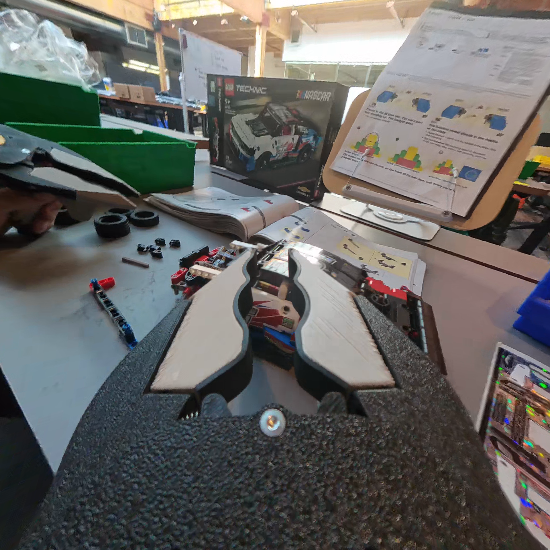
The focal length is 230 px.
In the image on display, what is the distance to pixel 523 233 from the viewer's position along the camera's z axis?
2.740 metres

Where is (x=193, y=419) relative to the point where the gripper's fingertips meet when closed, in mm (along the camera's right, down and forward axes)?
(-18, 46, -101)

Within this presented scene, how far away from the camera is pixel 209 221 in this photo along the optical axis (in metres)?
0.394

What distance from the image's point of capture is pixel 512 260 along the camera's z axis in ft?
1.590

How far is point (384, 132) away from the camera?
49.1cm

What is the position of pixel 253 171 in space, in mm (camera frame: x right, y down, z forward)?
(-71, -335, 749)

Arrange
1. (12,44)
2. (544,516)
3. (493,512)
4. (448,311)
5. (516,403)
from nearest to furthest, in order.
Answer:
1. (493,512)
2. (544,516)
3. (516,403)
4. (448,311)
5. (12,44)

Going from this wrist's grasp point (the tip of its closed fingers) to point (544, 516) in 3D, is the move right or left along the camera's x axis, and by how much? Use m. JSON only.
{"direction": "right", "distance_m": 0.167}

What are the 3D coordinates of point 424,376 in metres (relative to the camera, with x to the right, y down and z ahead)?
(0.043, 0.029, 0.066)

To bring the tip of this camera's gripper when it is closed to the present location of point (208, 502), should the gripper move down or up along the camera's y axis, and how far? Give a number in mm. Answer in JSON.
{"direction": "down", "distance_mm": 54}

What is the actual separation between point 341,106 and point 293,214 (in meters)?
0.325

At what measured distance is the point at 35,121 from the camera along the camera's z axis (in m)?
0.559

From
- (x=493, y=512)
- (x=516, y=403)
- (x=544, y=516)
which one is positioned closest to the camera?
(x=493, y=512)

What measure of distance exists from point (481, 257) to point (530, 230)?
3.676 m

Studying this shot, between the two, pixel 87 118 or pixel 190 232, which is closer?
pixel 190 232

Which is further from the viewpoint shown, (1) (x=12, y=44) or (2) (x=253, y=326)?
(1) (x=12, y=44)

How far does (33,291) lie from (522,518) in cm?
43.4

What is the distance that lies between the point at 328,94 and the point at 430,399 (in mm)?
643

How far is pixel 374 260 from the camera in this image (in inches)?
15.54

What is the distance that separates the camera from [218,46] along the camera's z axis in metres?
2.754

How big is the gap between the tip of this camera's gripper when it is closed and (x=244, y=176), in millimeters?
711

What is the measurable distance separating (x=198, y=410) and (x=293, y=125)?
2.280ft

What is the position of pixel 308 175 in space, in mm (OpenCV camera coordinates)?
(91, -271, 628)

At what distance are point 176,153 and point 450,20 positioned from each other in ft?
2.190

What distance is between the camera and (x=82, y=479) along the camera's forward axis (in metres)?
0.046

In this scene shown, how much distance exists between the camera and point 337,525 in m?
0.038

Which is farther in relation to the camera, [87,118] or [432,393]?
[87,118]
